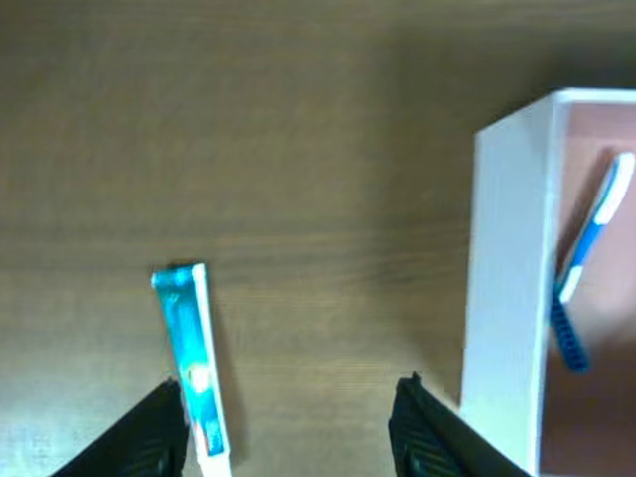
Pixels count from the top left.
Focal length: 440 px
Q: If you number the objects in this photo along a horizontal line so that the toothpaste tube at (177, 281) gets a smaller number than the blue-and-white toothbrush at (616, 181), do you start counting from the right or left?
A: left
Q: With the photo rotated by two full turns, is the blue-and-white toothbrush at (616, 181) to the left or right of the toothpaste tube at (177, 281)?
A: right
